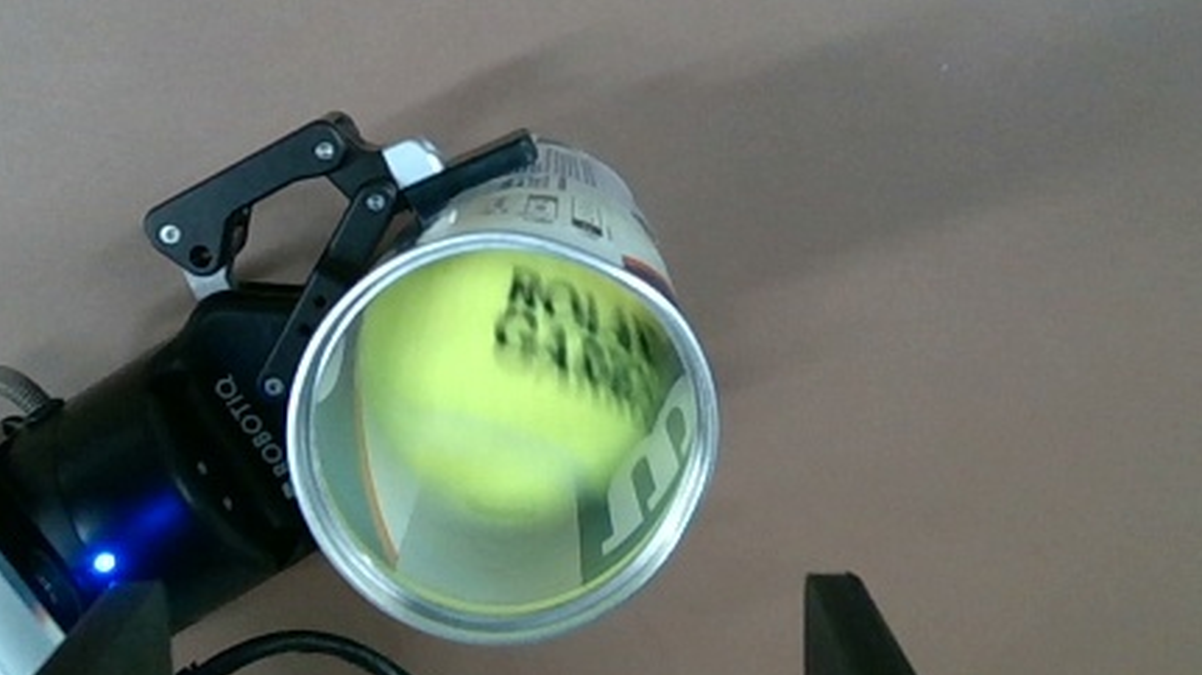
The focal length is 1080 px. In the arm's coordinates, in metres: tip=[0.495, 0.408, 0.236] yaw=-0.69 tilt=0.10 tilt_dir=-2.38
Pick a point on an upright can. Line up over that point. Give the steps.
Upright can: at (508, 422)
Going straight down, the gripper lands at: (507, 446)
Error right in the image ≈ 0.001 m
Error up in the image ≈ 0.006 m
Image right, in the arm's axes = (cos(yaw), sin(yaw)) = (cos(-0.69), sin(-0.69)) = (0.771, -0.637)
Image up, in the arm's axes = (-sin(yaw), cos(yaw)) = (0.637, 0.771)
Move = error right × image right + error up × image up = 0.001 × (0.771, -0.637) + 0.006 × (0.637, 0.771) = (0.005, 0.004) m
Goal = tip + move = (0.495, 0.408) + (0.005, 0.004) = (0.500, 0.412) m
Length of the move = √(0.005² + 0.004²) = 0.006 m
Lined up already (within 0.02 m)? 0.006 < 0.02, so yes
